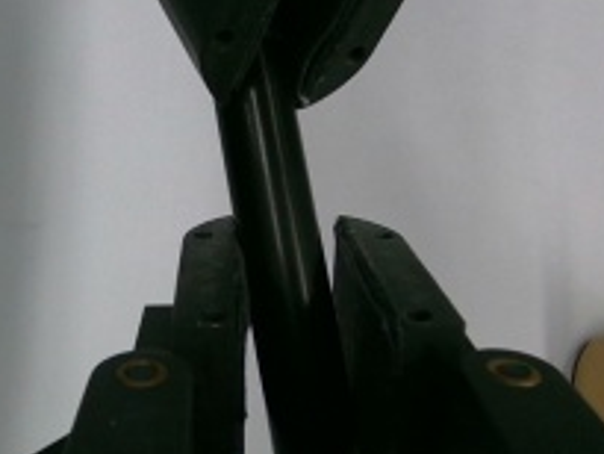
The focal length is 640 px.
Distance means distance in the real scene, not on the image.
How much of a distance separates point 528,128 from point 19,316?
0.23 m

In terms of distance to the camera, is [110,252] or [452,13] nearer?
[110,252]

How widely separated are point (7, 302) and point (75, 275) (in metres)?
0.02

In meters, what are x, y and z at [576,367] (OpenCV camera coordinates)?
(0.117, 0.060, 0.288)

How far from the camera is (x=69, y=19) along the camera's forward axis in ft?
0.61

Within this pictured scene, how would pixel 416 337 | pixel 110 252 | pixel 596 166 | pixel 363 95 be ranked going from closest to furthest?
pixel 416 337
pixel 110 252
pixel 363 95
pixel 596 166

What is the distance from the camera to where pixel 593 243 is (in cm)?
30.6

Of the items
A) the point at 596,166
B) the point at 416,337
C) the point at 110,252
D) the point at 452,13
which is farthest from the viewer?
the point at 596,166

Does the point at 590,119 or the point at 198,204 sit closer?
the point at 198,204

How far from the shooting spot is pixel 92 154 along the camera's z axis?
7.26 inches

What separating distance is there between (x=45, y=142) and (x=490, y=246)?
17.8 cm

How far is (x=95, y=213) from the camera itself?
0.600ft

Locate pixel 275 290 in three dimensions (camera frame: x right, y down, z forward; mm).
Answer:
(-4, 8, 80)

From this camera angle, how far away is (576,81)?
0.31 meters

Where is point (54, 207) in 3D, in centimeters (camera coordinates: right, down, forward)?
(-7.1, -0.5, 17.7)

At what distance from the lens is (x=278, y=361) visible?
7.9cm

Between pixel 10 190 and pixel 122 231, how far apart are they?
3.4cm

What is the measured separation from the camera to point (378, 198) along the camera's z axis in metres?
0.24

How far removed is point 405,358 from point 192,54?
5.2cm

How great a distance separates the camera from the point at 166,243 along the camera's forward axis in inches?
7.63

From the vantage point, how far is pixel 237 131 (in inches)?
3.40

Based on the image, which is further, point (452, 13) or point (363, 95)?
point (452, 13)
